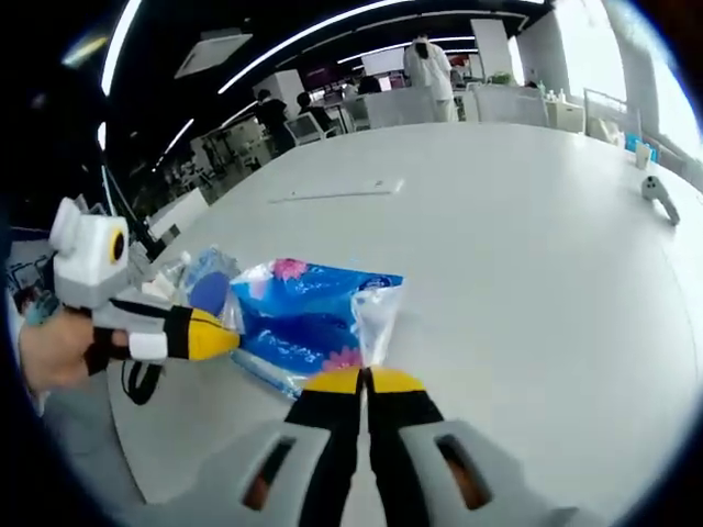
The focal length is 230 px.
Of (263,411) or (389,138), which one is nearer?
(263,411)

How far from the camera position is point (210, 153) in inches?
159.26

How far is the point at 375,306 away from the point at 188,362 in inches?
9.38

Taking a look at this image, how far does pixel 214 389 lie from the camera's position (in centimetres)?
16.8

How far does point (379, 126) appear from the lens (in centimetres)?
126.9

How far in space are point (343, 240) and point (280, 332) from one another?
15.2 centimetres

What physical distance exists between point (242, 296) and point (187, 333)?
2.33 inches

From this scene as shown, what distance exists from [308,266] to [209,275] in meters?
0.216

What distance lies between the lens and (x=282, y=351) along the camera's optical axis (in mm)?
151

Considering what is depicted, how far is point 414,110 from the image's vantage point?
46.04 inches

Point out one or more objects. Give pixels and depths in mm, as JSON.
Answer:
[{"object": "table", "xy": [527, 253], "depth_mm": 186}, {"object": "bag", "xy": [302, 318], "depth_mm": 156}]

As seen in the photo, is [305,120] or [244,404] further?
[305,120]

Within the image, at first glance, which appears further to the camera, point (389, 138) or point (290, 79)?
point (290, 79)

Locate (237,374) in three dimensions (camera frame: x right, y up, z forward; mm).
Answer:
(-115, -102, 177)

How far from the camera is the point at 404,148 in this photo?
0.513 m

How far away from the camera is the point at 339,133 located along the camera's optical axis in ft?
9.064

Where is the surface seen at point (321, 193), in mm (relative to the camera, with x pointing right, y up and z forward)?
(-76, 139, 419)

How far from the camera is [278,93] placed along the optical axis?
12.103ft
